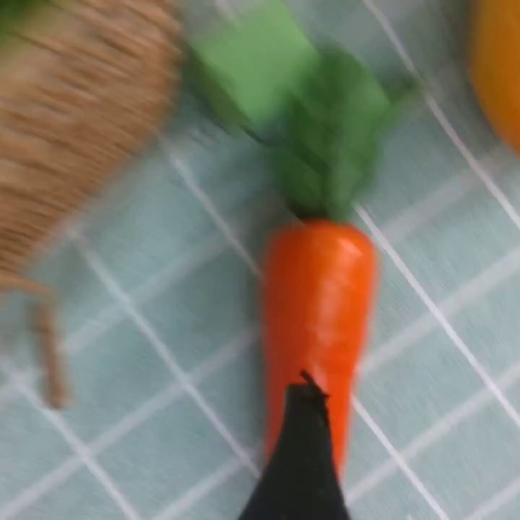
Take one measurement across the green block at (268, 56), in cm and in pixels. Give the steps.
True size ≈ 4.1 cm
Opposite edges: (204, 99), (304, 34)
Size in the image = √((304 − 204)² + (99 − 34)²) = 119 px
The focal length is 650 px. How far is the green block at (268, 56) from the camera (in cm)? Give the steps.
Depth = focal length × true size / size in the image = 650 × 4.1 / 119 = 22.4 cm
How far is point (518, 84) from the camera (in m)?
0.212
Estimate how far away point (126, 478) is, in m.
0.249
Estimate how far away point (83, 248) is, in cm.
24.5
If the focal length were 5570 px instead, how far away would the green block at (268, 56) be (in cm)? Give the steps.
Depth = focal length × true size / size in the image = 5570 × 4.1 / 119 = 191.9 cm
